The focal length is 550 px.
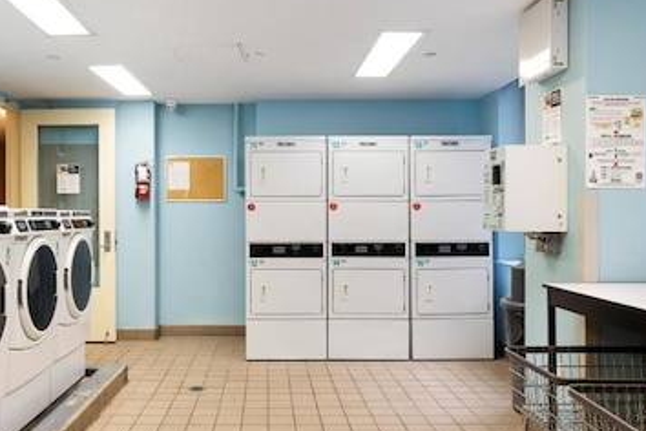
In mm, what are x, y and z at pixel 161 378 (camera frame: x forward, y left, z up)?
(4488, 1376, -1382)

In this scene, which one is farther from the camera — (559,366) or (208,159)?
(208,159)

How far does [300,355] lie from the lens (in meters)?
5.34

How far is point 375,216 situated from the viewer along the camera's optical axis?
5.45 m

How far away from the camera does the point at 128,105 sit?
19.2ft

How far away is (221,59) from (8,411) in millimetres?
2991

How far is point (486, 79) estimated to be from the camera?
5.42 m

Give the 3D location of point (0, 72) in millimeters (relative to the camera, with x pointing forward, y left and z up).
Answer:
(4577, 2873, 1276)

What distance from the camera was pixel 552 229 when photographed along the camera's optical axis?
3.30 m

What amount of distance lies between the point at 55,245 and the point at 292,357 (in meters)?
2.66

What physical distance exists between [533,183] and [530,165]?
0.11 m

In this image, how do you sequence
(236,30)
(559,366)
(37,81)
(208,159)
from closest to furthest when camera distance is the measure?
(559,366) < (236,30) < (37,81) < (208,159)

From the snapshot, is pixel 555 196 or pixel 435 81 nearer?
pixel 555 196

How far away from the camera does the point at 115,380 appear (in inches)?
158

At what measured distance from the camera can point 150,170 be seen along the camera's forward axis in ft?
19.0

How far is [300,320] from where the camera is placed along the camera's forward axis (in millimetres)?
5358

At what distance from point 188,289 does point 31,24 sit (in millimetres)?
3421

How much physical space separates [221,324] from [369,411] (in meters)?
2.66

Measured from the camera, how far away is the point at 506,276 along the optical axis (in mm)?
5789

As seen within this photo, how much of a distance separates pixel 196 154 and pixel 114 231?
1.26 meters

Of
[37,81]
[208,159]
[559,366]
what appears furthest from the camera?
[208,159]

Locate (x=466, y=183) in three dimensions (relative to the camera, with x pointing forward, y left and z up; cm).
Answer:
(549, -135, 31)

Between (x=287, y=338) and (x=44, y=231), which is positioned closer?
(x=44, y=231)
